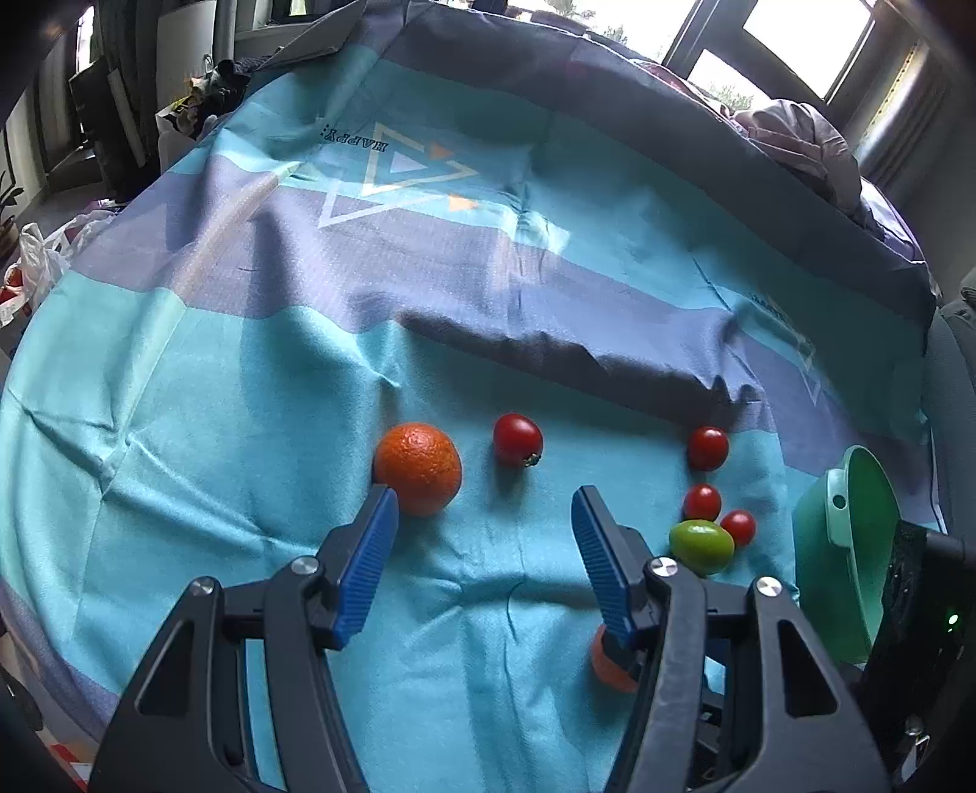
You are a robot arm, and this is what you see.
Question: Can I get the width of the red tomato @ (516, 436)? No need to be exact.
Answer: 25 millimetres

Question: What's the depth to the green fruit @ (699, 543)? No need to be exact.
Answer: 179 millimetres

